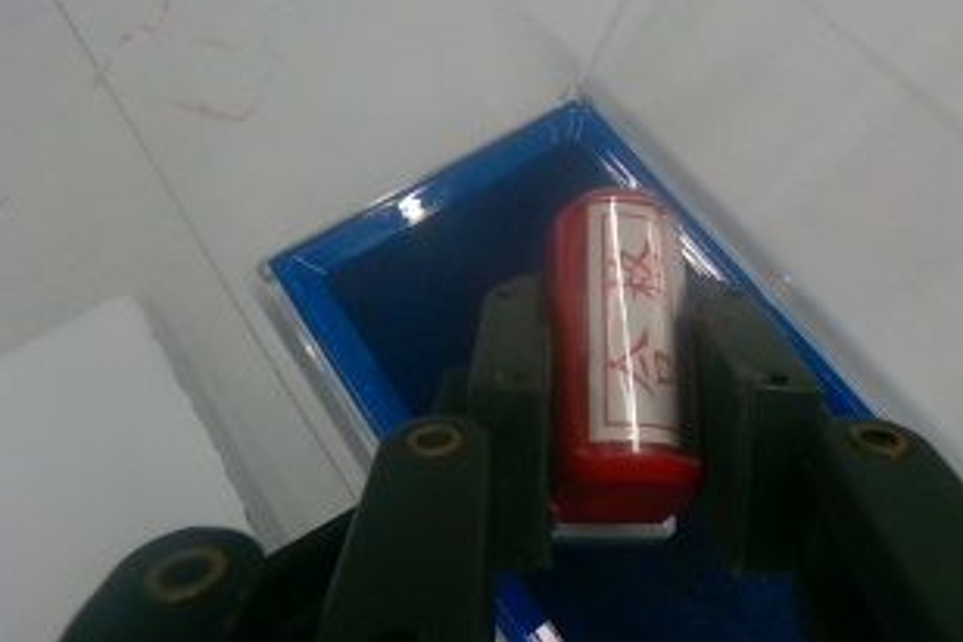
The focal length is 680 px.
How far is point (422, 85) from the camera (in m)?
0.18
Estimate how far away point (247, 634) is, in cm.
5.6
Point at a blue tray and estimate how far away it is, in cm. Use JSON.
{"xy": [381, 285], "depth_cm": 14.0}
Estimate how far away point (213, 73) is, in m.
0.18
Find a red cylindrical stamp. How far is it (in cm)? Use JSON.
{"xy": [624, 472], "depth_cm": 8.2}
